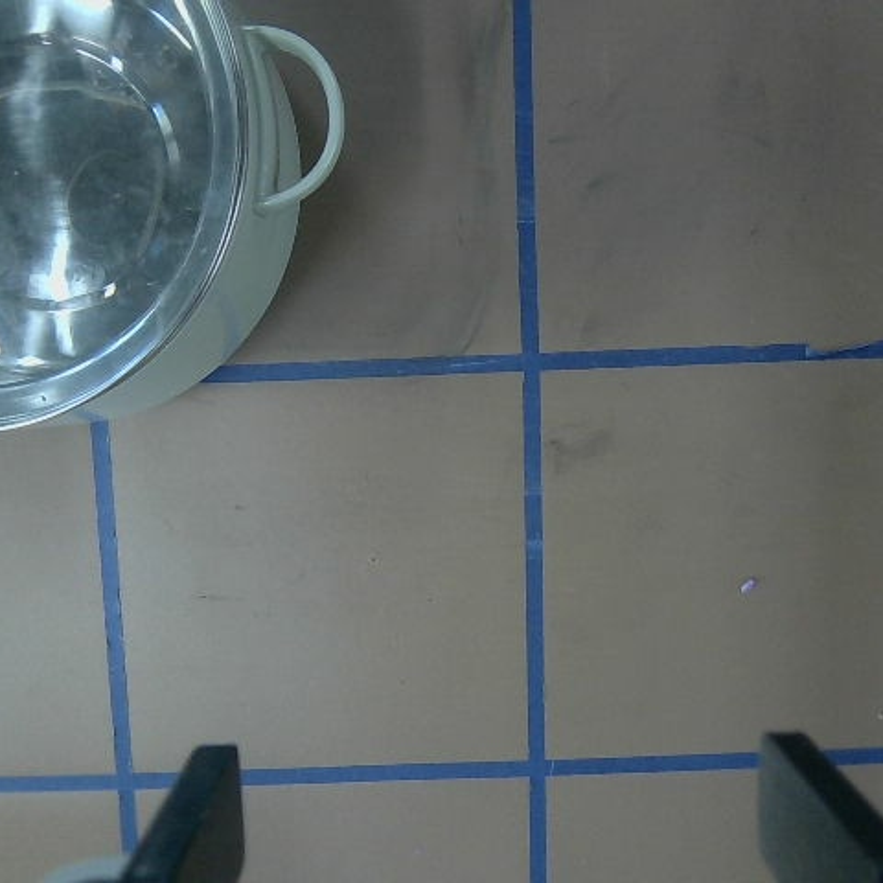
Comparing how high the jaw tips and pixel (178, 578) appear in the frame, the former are lower.
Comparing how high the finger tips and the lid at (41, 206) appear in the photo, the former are lower.
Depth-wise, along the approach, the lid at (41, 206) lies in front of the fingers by 20.2 centimeters.
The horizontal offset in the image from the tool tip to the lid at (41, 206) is 17.2 centimeters to the left.
